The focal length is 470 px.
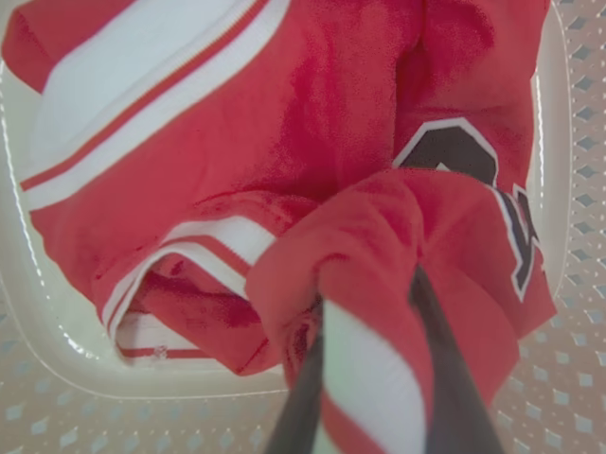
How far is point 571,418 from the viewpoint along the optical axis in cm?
16.6

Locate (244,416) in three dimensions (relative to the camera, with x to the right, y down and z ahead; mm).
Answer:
(-25, 82, 206)

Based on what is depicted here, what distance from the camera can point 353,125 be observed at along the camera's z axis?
0.151 metres

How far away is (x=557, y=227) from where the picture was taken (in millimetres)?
210

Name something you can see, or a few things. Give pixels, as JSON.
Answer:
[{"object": "clothes", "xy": [322, 111]}]

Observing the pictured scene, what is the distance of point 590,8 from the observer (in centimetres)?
17.2

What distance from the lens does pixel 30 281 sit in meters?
0.220

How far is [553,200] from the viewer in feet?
0.689

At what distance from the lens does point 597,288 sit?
7.52 inches

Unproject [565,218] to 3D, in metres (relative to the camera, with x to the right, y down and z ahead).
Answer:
(0.127, -0.005, 0.209)

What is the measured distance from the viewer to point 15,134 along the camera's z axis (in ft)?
0.700
